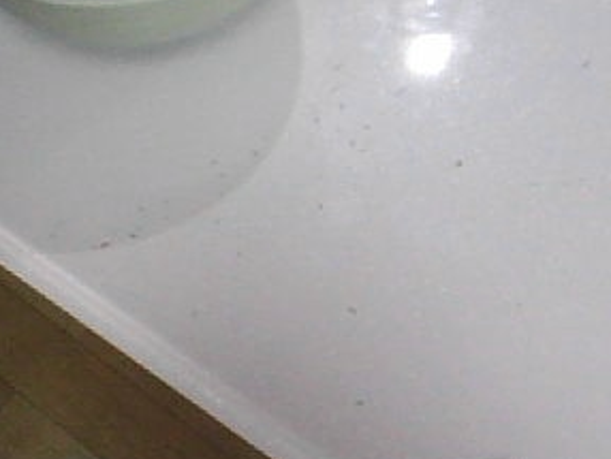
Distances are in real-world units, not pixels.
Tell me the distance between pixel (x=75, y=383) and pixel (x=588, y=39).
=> 0.85 m
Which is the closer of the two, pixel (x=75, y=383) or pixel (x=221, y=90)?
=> pixel (x=221, y=90)
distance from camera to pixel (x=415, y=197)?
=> 0.34 m
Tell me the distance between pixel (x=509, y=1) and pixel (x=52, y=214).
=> 0.17 m
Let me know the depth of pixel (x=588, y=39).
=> 0.36 m
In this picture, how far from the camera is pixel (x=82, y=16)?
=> 0.31 m
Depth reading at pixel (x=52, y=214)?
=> 0.33 m
